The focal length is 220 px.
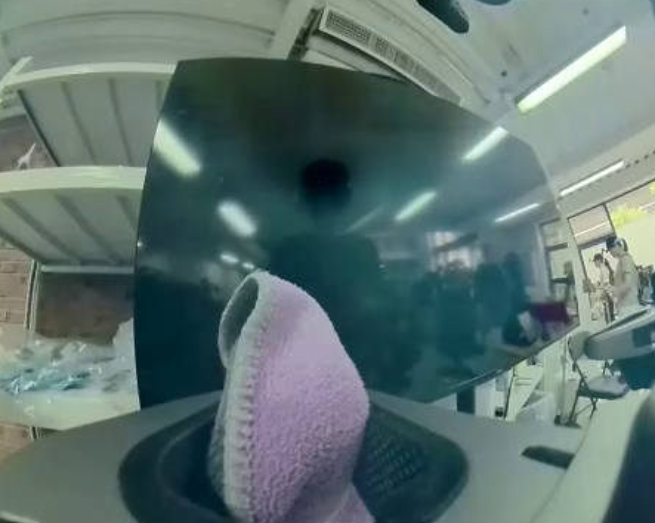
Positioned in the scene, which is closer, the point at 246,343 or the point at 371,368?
the point at 246,343

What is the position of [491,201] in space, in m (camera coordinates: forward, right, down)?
(0.482, 0.393, -0.146)

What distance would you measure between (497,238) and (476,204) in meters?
0.089

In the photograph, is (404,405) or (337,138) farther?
(337,138)

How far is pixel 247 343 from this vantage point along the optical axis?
0.066 meters

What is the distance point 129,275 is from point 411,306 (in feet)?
3.136

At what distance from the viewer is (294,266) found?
0.956ft

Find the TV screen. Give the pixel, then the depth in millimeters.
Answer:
(339, 232), 326 millimeters

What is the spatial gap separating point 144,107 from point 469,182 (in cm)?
94.3

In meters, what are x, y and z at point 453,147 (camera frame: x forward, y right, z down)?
(0.483, 0.302, -0.272)

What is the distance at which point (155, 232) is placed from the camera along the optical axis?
239mm

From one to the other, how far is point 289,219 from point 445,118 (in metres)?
0.522

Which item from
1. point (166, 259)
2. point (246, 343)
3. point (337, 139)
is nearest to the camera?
point (246, 343)

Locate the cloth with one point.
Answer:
(294, 439)

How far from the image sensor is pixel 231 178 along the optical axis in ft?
0.958

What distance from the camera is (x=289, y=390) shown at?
0.212ft

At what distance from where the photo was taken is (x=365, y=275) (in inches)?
12.73

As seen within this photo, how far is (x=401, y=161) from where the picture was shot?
406 mm

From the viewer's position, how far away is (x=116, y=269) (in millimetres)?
628
